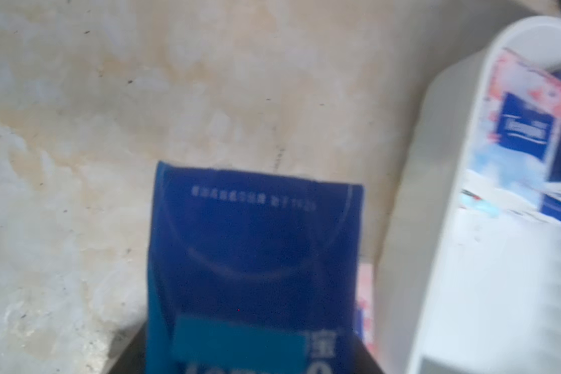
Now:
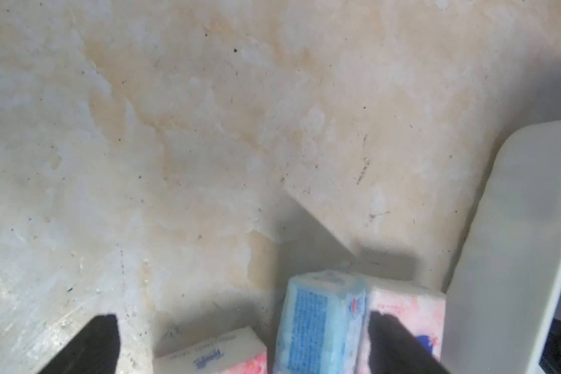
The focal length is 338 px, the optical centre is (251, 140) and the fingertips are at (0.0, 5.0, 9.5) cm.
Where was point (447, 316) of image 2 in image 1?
[376, 280]
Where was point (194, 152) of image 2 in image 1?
[110, 179]
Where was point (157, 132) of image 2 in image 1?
[73, 170]
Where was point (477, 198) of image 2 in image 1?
[406, 155]
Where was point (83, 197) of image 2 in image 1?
[19, 238]
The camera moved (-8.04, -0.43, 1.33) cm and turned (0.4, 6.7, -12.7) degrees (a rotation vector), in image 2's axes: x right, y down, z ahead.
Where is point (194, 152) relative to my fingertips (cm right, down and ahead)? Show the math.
In image 1: (110, 179)
Lens distortion: small
With the camera's turn undone = (110, 179) rotated by (-0.4, -6.7, 12.7) degrees = (55, 145)
Parallax in x = 55 - 194 = -139 px
Pixels from centre = 55 - 251 = -196 px
Depth = (focal length * move right - pixels from centre * move ahead) / parallax = (338 * (-8.04) - (-196) * 1.33) / (-139) = (-2717.52 - (-260.68)) / (-139) = -2456.84 / (-139) = 17.7 cm
Right of the camera = (x - centre x) * depth / focal length = (194 - 251) * 17.7 / 338 = -3.0 cm
Down from the camera = (y - centre y) * depth / focal length = (152 - 140) * 17.7 / 338 = 0.6 cm
From the fingertips = (right, down, depth) - fingertips = (-3.0, 0.6, 17.7) - (0.0, 5.0, 9.5) = (-3.0, -4.4, 8.2) cm
Between the fingers? no
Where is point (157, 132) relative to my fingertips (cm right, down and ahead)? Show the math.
In image 1: (73, 170)
Lens distortion: small
With the camera's turn undone = (73, 170) rotated by (-0.4, -6.7, 12.7) degrees = (16, 127)
Parallax in x = 16 - 157 = -141 px
Pixels from centre = 16 - 251 = -235 px
Depth = (focal length * move right - pixels from centre * move ahead) / parallax = (338 * (-8.04) - (-235) * 1.33) / (-141) = (-2717.52 - (-312.55)) / (-141) = -2404.97 / (-141) = 17.1 cm
Right of the camera = (x - centre x) * depth / focal length = (157 - 251) * 17.1 / 338 = -4.8 cm
Down from the camera = (y - centre y) * depth / focal length = (132 - 140) * 17.1 / 338 = -0.4 cm
From the fingertips = (right, down, depth) - fingertips = (-4.8, -0.4, 17.1) - (0.0, 5.0, 9.5) = (-4.8, -5.4, 7.6) cm
Between the fingers? no
